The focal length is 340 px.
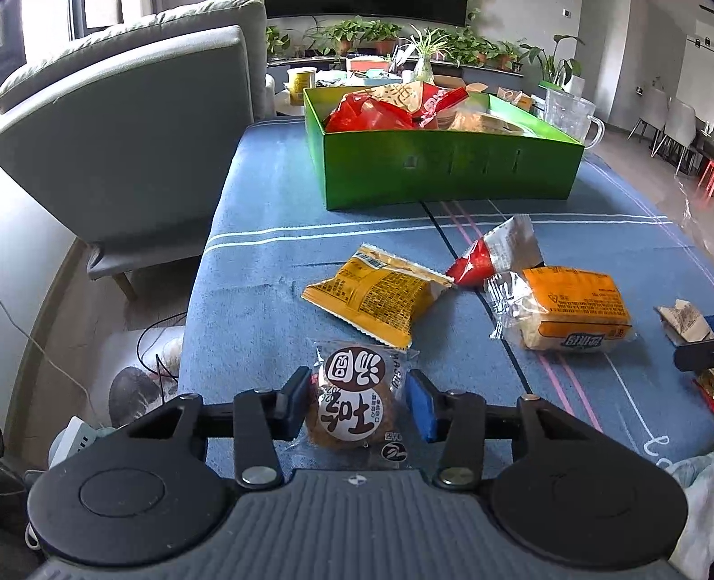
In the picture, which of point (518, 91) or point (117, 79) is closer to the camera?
point (117, 79)

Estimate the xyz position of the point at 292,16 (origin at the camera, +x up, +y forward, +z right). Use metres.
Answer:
(1.977, 1.810, -0.459)

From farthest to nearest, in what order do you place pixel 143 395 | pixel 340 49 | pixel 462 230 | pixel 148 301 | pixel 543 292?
1. pixel 340 49
2. pixel 148 301
3. pixel 143 395
4. pixel 462 230
5. pixel 543 292

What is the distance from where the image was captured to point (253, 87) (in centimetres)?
56.7

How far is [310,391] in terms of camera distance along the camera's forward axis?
12.6 cm

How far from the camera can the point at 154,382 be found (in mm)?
668

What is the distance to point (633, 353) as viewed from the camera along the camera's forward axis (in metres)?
0.169

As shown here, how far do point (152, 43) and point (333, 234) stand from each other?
490mm

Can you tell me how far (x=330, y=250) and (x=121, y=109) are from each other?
48.4 centimetres

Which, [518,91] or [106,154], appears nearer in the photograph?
[106,154]

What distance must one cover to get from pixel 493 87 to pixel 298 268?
294.0cm

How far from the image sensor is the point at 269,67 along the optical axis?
1891 mm

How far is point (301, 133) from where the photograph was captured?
1.382ft

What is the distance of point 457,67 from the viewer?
85.11 inches

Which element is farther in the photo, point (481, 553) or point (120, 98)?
point (120, 98)

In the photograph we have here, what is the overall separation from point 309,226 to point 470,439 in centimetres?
21.5

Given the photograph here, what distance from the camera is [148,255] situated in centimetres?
75.6

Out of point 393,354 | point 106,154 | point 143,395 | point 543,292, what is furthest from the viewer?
point 143,395

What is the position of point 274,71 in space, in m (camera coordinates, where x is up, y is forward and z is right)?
(1.501, 1.918, -0.559)

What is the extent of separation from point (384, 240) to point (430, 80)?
126.1 centimetres

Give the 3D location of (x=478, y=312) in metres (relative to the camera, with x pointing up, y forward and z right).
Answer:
(-0.013, 0.196, 0.073)

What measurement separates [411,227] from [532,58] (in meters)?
3.261

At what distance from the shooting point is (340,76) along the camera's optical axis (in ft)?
3.482
